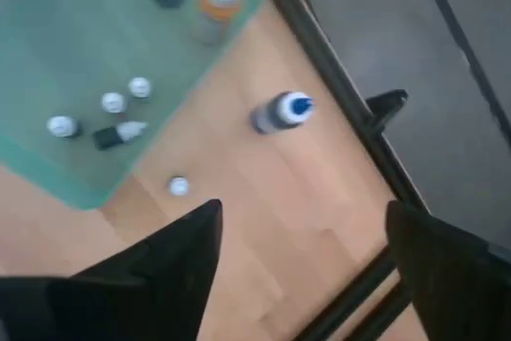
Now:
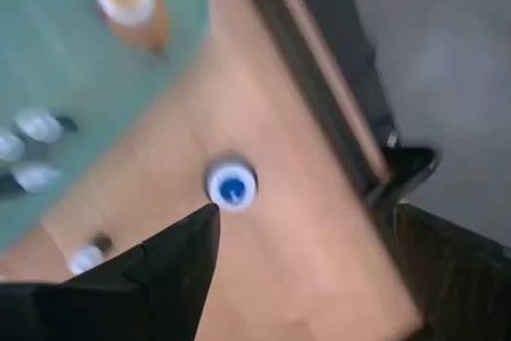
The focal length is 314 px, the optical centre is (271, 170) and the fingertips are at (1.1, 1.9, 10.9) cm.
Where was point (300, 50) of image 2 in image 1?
[309, 29]
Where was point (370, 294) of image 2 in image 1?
[372, 203]
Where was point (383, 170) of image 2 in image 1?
[370, 109]
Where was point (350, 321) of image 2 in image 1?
[362, 225]
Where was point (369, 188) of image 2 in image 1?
[365, 120]
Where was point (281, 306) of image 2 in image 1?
[312, 217]
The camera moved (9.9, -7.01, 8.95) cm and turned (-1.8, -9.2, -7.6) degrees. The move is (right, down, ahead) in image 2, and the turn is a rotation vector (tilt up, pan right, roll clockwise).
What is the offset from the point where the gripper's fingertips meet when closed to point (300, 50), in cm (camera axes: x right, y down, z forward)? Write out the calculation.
In image 1: (309, 29)
Lens distortion: small
With the camera's turn undone = (309, 29) rotated by (1.8, 9.2, 7.6) degrees = (383, 21)
Disparity in x = 383 − 300 = 83 px
Pixels from centre = 383 − 271 = 112 px
Depth = (focal length × move right − pixels from centre × move ahead) ÷ disparity = (314 × 9.9 − 112 × 8.95) ÷ 83 = (3108.6 − 1002.4) ÷ 83 = 2106.2 ÷ 83 = 25.4 cm
Right of the camera = (x − centre x) × depth ÷ focal length = (300 − 271) × 25.4 ÷ 314 = 2.3 cm
Down from the camera = (y − centre y) × depth ÷ focal length = (50 − 170) × 25.4 ÷ 314 = -9.7 cm
Offset = (right, down, depth) − fingertips = (2.3, -9.7, 25.4) − (1.1, 1.9, 10.9) = (1.2, -11.6, 14.5) cm
If I closed now, would that point be between the fingertips? no
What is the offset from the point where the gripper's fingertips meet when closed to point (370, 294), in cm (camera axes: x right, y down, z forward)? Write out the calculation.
In image 1: (372, 203)
Lens distortion: small
With the camera's turn undone = (372, 203) rotated by (1.8, 9.2, 7.6) degrees = (425, 212)
Disparity in y = 212 − 294 = -82 px
Pixels from centre = 212 − 170 = 42 px
Depth = (focal length × move down − pixels from centre × move ahead) ÷ disparity = (314 × (-7.01) − 42 × 8.95) ÷ (-82) = (-2201.14 − 375.9) ÷ (-82) = -2577.04 ÷ (-82) = 31.4 cm
Right of the camera ≈ 10.0 cm
Down from the camera ≈ 12.6 cm
Offset = (right, down, depth) − fingertips = (10.0, 12.6, 31.4) − (1.1, 1.9, 10.9) = (8.9, 10.7, 20.5) cm
If I closed now, would that point be between the fingertips? no
